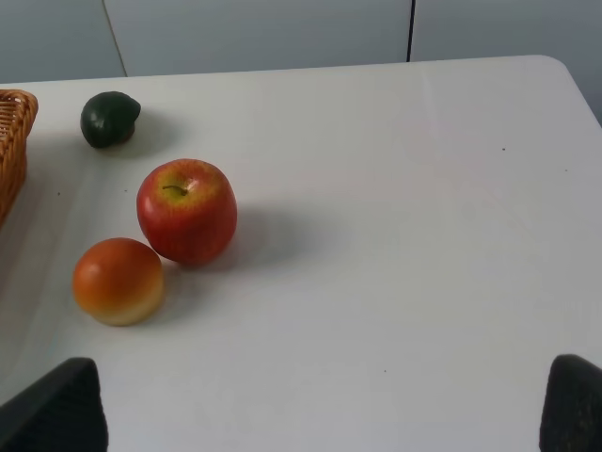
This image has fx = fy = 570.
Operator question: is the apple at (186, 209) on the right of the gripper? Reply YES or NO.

NO

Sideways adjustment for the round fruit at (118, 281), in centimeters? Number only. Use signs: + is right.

-12.7

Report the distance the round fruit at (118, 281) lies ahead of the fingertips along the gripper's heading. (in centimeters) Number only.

27.4

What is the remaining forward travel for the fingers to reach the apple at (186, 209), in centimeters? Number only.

31.1

